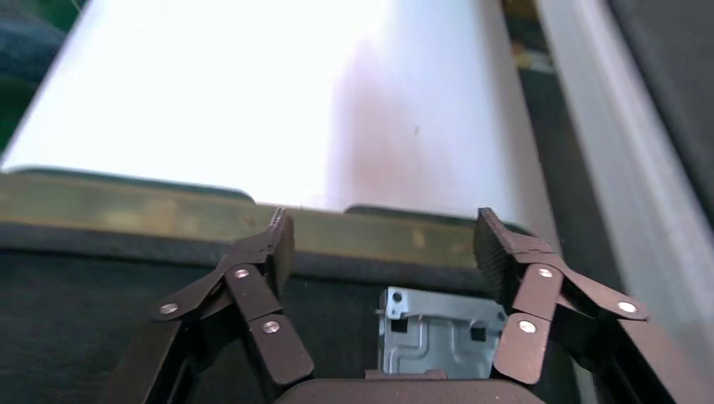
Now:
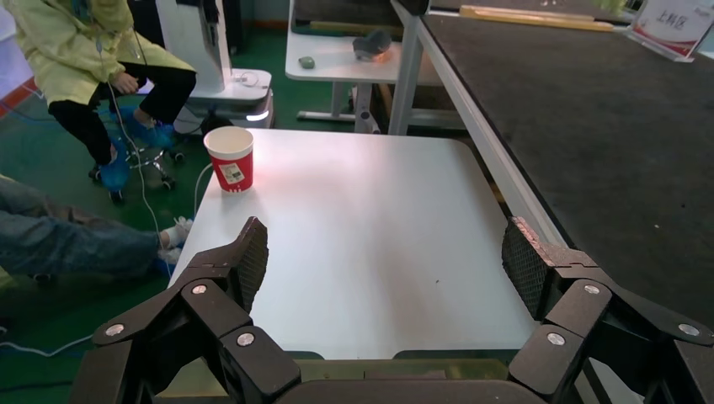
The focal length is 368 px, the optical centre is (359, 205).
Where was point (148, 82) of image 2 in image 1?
out of view
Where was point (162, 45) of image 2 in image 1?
out of view
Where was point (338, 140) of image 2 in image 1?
out of view
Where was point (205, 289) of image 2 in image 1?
on the gripper
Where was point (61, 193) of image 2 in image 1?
out of view
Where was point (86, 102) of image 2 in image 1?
out of view
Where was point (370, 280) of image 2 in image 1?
[331, 114]
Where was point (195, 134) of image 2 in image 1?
out of view
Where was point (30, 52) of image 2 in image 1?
out of view
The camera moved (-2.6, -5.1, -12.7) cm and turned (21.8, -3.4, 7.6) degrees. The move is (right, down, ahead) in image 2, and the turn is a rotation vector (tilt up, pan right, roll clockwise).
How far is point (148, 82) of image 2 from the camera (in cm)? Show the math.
In image 1: out of view, so can't triangulate
Depth: about 169.1 cm
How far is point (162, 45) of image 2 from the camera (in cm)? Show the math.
In image 1: out of view, so can't triangulate
Depth: about 196.9 cm
